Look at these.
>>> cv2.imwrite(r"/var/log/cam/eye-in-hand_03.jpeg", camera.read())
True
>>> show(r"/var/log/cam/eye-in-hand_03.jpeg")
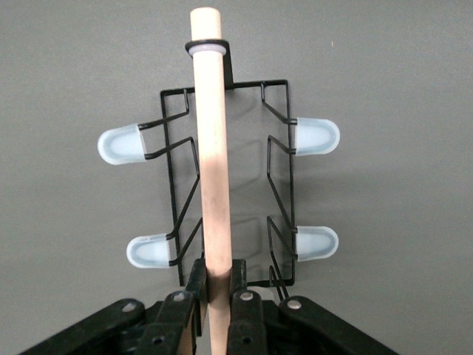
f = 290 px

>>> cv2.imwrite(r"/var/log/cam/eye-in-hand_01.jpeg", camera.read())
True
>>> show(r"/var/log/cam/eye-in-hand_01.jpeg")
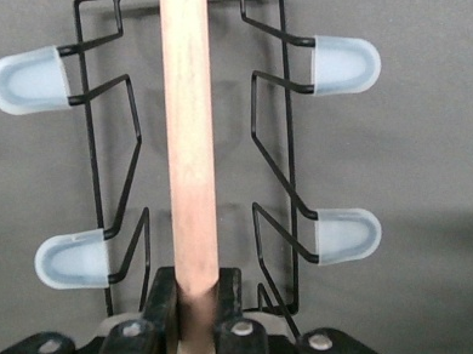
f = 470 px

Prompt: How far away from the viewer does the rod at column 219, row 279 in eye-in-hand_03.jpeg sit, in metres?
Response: approximately 0.143 m

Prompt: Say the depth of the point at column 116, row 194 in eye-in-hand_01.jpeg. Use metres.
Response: approximately 0.328 m

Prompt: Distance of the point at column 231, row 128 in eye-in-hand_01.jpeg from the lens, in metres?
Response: approximately 0.327 m

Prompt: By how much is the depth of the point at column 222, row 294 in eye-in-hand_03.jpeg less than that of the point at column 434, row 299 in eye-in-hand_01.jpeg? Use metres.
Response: 0.214 m

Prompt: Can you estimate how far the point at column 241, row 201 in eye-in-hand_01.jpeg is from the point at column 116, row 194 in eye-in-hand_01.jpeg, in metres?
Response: approximately 0.088 m

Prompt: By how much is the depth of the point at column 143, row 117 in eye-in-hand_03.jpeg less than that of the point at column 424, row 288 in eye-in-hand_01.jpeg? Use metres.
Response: 0.056 m

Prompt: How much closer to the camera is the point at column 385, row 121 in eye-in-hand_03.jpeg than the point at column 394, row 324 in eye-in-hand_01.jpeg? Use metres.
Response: 0.057 m

